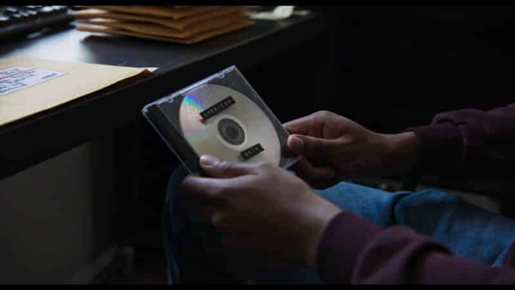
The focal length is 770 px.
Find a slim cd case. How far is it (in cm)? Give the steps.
Location: (220, 122)
Opposite edges: (144, 107), (287, 138)
Size in pixels = √((287 - 144)² + (138 - 107)²) = 146 px
Actual size ≈ 14.7 cm
Distance from the camera = focal length · actual size / size in pixels = 770 · 14.7 / 146 = 77.5 cm
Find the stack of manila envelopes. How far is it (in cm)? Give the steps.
Location: (163, 21)
Opposite edges: (77, 20), (252, 22)
Size in pixels = √((252 - 77)² + (22 - 20)²) = 175 px
Actual size ≈ 22.5 cm
Distance from the camera = focal length · actual size / size in pixels = 770 · 22.5 / 175 = 99.0 cm
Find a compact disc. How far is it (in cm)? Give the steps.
Location: (228, 125)
Opposite edges: (181, 105), (279, 149)
Size in pixels = √((279 - 181)² + (149 - 105)²) = 107 px
Actual size ≈ 10.8 cm
Distance from the camera = focal length · actual size / size in pixels = 770 · 10.8 / 107 = 77.7 cm
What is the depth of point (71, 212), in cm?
122.2
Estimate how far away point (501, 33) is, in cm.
119.7
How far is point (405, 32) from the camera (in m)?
1.252
